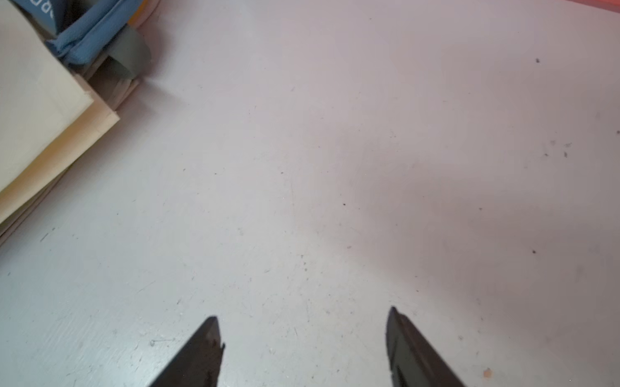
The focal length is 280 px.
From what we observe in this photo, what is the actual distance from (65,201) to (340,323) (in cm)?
31.2

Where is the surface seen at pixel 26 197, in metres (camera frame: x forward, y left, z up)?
(0.271, 0.277, -0.003)

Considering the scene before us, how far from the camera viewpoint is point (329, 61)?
322mm

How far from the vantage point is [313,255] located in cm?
26.0

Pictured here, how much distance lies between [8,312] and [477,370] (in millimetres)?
422

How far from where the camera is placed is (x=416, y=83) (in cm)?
30.1

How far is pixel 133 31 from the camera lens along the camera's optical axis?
0.294 m

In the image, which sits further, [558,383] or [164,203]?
[164,203]

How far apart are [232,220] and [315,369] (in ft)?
0.464

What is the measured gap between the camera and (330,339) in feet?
0.787

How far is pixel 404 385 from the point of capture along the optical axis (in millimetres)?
87

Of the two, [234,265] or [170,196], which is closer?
[234,265]

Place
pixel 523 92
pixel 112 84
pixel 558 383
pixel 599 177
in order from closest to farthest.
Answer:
1. pixel 558 383
2. pixel 599 177
3. pixel 523 92
4. pixel 112 84

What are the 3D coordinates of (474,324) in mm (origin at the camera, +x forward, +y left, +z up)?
(232, -133, -98)

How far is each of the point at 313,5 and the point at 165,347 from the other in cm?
39.2

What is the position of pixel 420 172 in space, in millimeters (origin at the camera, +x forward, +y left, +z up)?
(272, -108, 20)

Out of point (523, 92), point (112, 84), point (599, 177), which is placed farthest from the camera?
point (112, 84)

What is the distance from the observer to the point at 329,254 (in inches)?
10.20

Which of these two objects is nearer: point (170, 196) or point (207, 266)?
point (207, 266)

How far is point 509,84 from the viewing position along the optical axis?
0.288 metres

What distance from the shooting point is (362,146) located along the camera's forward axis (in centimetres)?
28.6

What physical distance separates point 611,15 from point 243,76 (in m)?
0.424

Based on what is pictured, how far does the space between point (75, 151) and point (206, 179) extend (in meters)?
0.128
